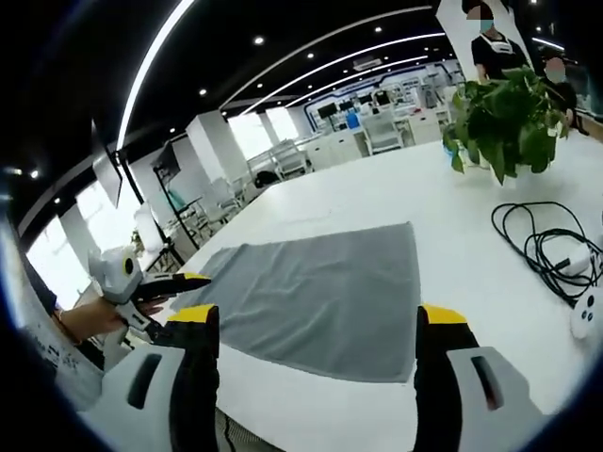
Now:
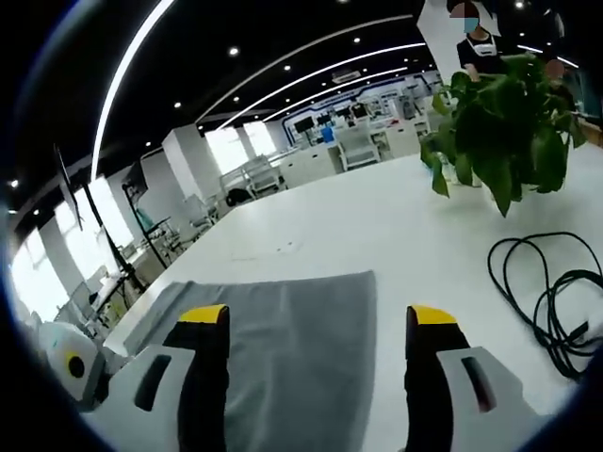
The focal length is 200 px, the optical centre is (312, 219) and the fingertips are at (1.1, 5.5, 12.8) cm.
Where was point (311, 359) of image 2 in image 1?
[365, 292]
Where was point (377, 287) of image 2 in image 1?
[414, 235]
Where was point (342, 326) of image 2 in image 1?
[390, 264]
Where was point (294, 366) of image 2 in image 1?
[350, 299]
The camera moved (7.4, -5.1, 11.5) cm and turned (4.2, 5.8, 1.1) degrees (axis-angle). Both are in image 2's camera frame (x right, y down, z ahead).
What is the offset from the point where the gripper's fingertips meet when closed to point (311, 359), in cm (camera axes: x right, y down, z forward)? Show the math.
In image 1: (365, 292)
Lens distortion: too large to triangulate
Depth ≈ 21.4 cm
Right of the camera ≈ -0.1 cm
Down from the camera ≈ 18.3 cm
From the fingertips = (right, down, depth) - fingertips = (-0.1, 18.3, 21.4) - (1.1, 5.5, 12.8) = (-1.2, 12.8, 8.6) cm
Would the fingertips close on that exact spot? no
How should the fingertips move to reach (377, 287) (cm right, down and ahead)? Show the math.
In image 1: (414, 235)
Lens distortion: too large to triangulate
Depth ≈ 28.6 cm
Right of the camera ≈ 10.1 cm
Down from the camera ≈ 10.6 cm
From the fingertips = (right, down, depth) - fingertips = (10.1, 10.6, 28.6) - (1.1, 5.5, 12.8) = (9.0, 5.1, 15.8) cm
Would the fingertips close on that exact spot? no
